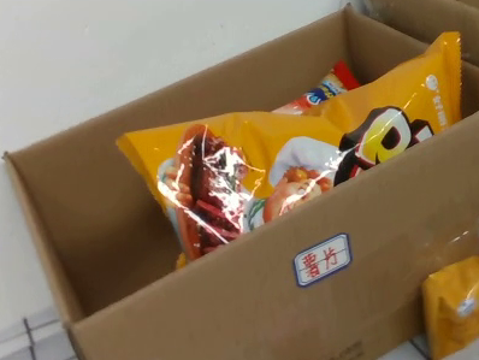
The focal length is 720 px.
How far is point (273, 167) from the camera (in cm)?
44.9
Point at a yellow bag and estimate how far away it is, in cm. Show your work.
Pixel: (229, 172)
Opposite edges: (157, 197), (459, 102)
Apparent size = sqrt((459 - 157)^2 + (197 - 102)^2) = 317 px
Real size: about 21.4 cm
Depth = focal length * real size / apparent size = 720 * 21.4 / 317 = 48.6 cm
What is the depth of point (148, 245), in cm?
62.4
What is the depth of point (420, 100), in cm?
47.5
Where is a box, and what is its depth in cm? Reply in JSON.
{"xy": [229, 320], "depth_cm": 41.7}
